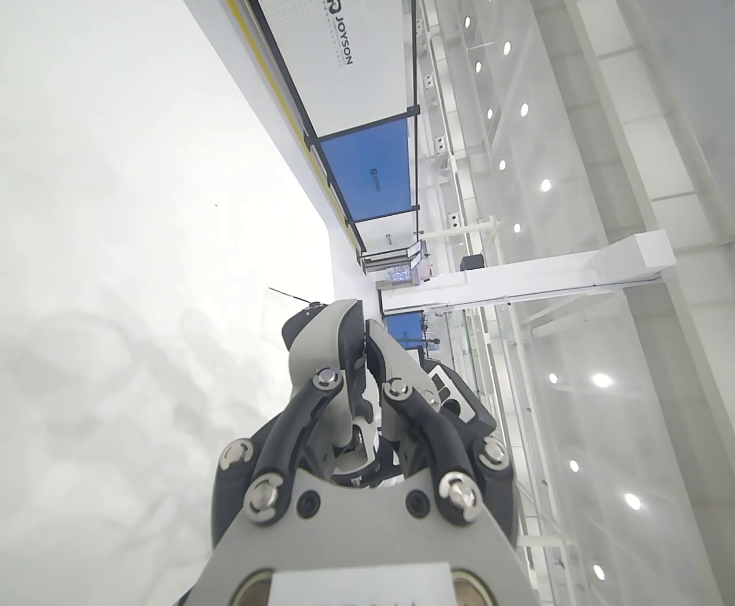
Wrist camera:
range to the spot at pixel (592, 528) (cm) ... 319.2
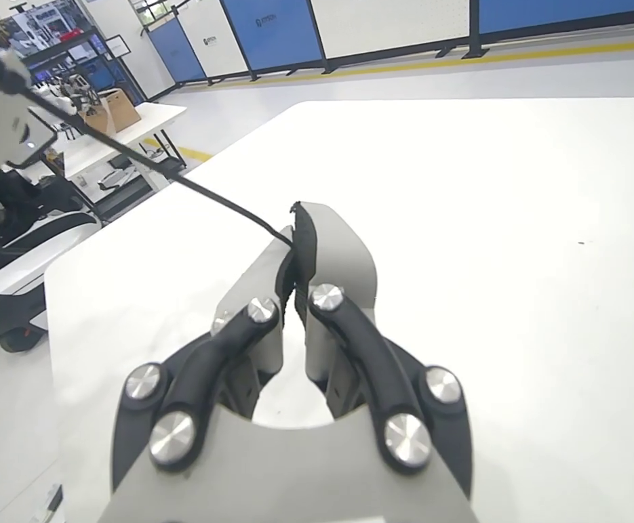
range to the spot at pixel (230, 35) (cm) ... 305.7
